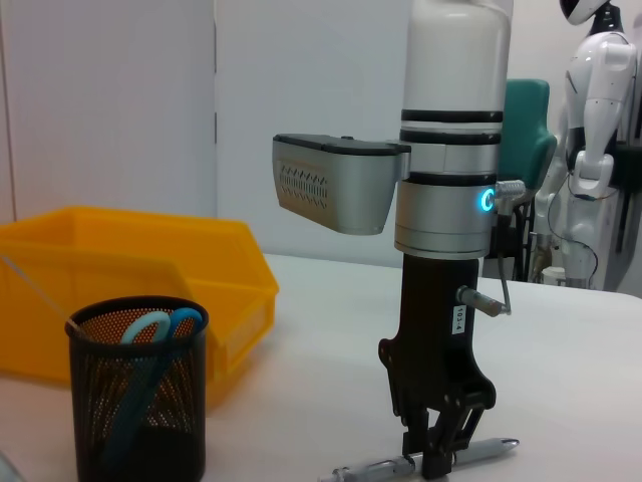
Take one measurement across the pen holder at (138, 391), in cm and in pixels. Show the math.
Real size ~ 7.5 cm
Opposite edges: (72, 389), (204, 389)
Size in the image = 204 - 72 = 132 px
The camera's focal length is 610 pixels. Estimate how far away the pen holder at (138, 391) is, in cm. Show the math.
Distance from the camera = focal length * real size / size in the image = 610 * 7.5 / 132 = 34.7 cm
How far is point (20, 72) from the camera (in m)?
0.526
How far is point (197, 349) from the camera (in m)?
0.364
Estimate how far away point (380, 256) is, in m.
0.886
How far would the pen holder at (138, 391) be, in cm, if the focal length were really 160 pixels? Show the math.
Distance from the camera = focal length * real size / size in the image = 160 * 7.5 / 132 = 9.1 cm
